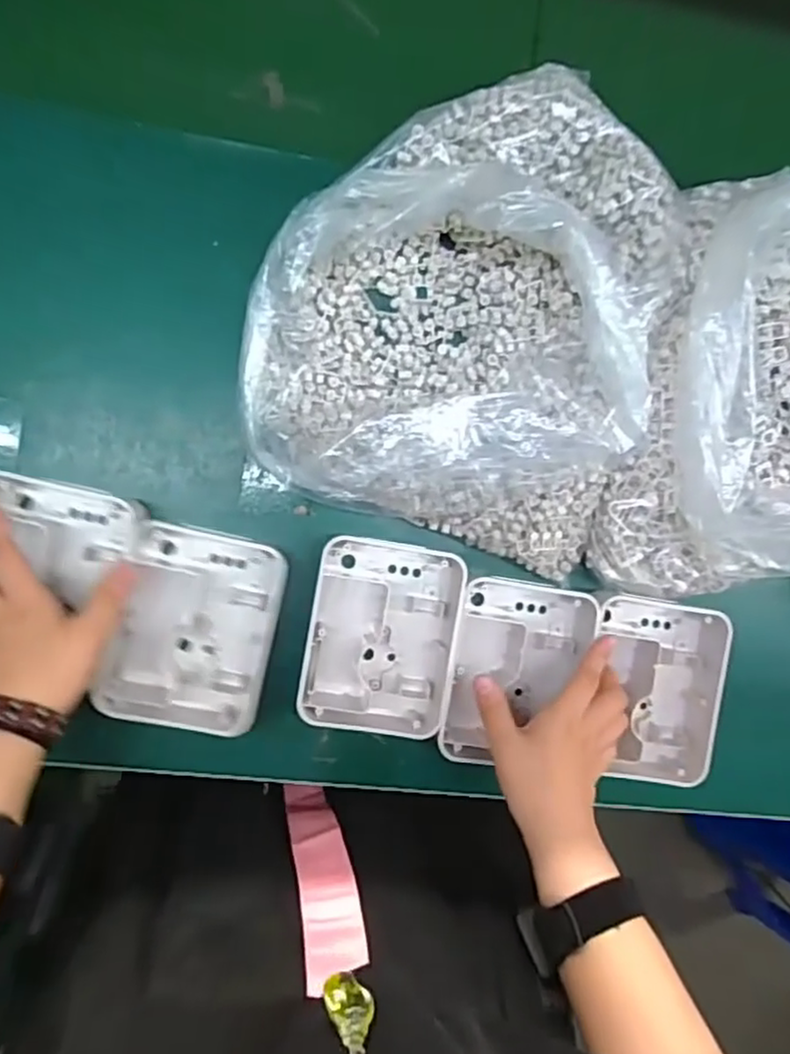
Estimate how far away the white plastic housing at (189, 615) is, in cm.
45.4
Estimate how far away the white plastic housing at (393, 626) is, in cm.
47.5
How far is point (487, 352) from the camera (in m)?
0.388
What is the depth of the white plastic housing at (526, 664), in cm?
48.2
